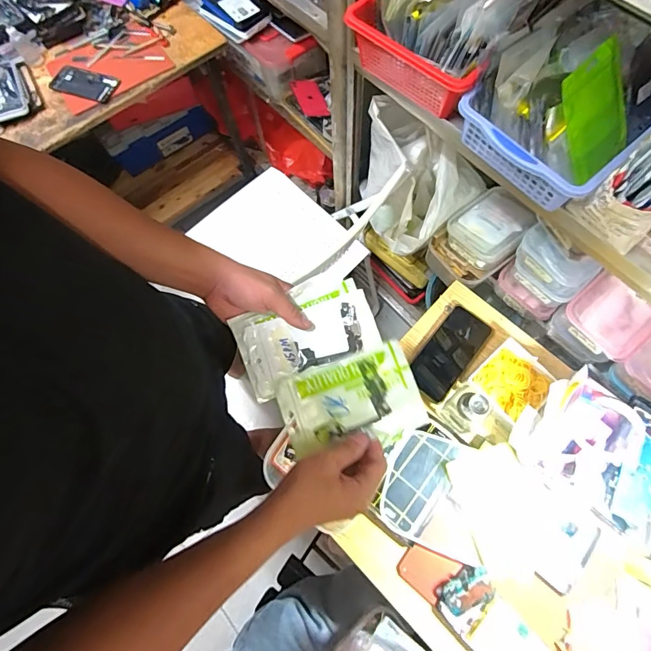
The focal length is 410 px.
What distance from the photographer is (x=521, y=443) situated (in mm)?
592

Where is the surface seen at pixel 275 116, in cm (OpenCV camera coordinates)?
(-17.7, -75.2, 139.3)

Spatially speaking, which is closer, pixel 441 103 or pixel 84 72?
pixel 441 103

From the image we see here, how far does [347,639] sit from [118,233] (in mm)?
657

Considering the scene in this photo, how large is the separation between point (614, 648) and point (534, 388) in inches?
12.79

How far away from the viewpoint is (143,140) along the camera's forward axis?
1.350m

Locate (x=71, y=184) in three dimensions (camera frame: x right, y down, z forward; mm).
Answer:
(-248, -140, 395)

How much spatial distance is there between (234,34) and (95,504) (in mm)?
1011

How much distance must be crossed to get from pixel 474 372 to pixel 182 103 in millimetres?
1194

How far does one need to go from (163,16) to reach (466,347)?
3.987 ft

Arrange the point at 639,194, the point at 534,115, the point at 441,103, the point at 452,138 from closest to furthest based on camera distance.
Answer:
the point at 639,194, the point at 534,115, the point at 441,103, the point at 452,138

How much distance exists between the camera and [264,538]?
39.6 centimetres

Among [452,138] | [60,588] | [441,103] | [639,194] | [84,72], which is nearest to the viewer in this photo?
[60,588]

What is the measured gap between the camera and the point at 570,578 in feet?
1.921

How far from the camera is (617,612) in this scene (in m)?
0.575

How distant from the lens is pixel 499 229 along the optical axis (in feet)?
2.673

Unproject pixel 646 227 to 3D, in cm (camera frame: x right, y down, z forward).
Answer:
(35.4, -11.1, 43.7)

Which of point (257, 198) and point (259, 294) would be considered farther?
point (257, 198)

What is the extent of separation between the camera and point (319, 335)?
0.502 meters

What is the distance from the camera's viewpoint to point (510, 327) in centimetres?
69.8

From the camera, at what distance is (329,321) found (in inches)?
19.67

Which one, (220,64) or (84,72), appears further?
(220,64)

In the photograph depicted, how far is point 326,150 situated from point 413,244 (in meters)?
0.345
